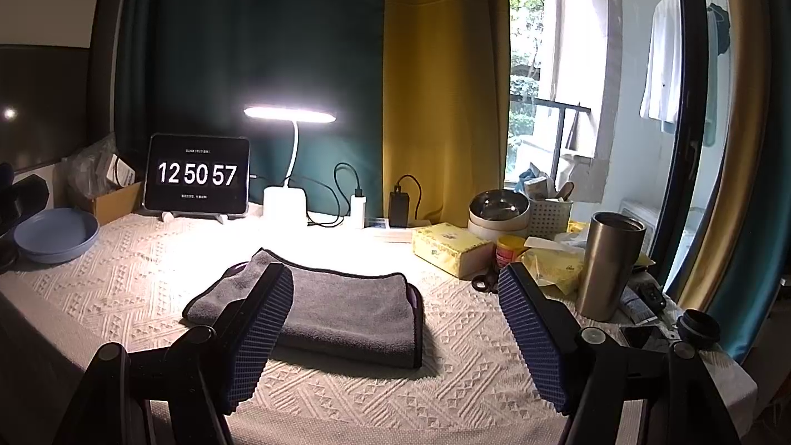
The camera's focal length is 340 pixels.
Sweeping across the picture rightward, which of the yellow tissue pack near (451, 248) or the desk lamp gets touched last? the yellow tissue pack
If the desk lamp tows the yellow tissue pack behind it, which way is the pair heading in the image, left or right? left
